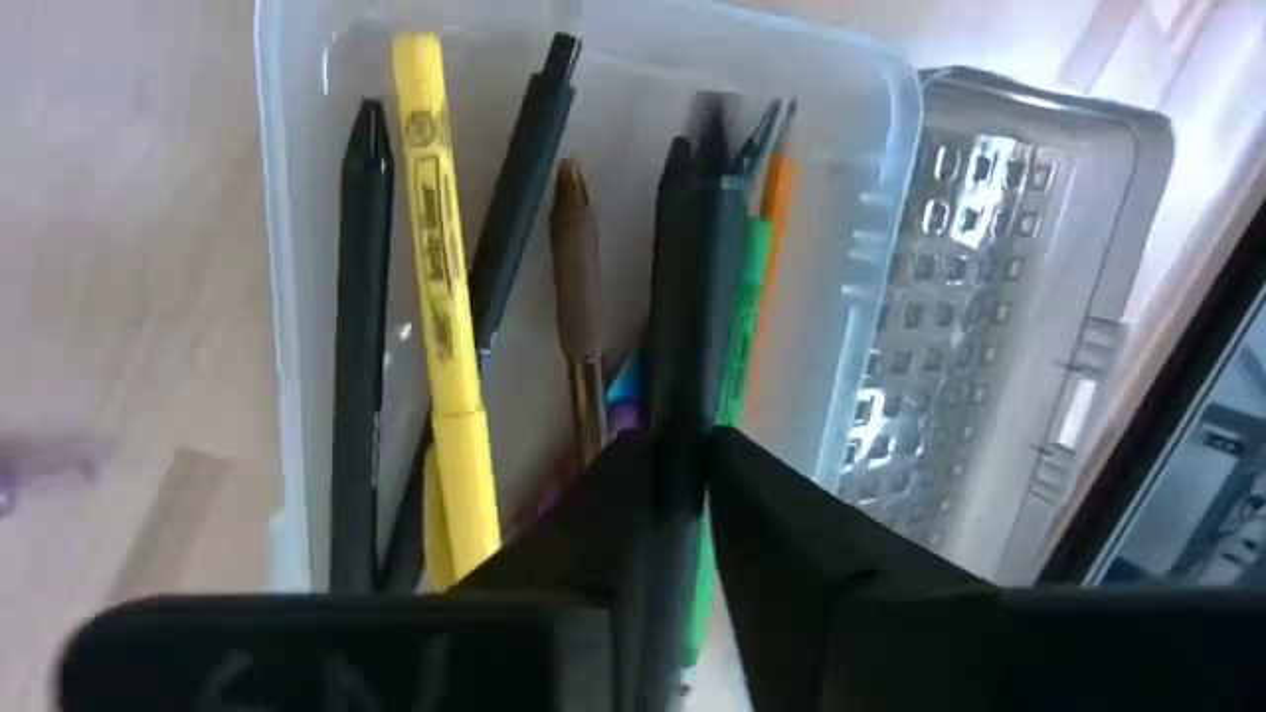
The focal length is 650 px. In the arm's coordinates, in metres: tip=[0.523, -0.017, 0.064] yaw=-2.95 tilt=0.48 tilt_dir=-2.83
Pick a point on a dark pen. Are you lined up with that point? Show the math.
Dark pen: at (673, 297)
Where the gripper would land: (592, 388)
Error right in the image: about 0.000 m
Error up in the image: about 0.026 m
Image right, in the arm's axes = (cos(yaw), sin(yaw)) = (cos(-2.95), sin(-2.95)) = (-0.982, -0.190)
Image up, in the arm's axes = (-sin(yaw), cos(yaw)) = (0.190, -0.982)
Move = error right * image right + error up * image up = 0.000 * (-0.982, -0.190) + 0.026 * (0.190, -0.982) = (0.005, -0.026) m
Goal = tip + move = (0.523, -0.017) + (0.005, -0.026) = (0.528, -0.043) m
Distance to move = sqrt(0.005^2 + (-0.026)^2) = 0.026 m
Lined up (within 0.02 m)? 0.026 >= 0.02, so no
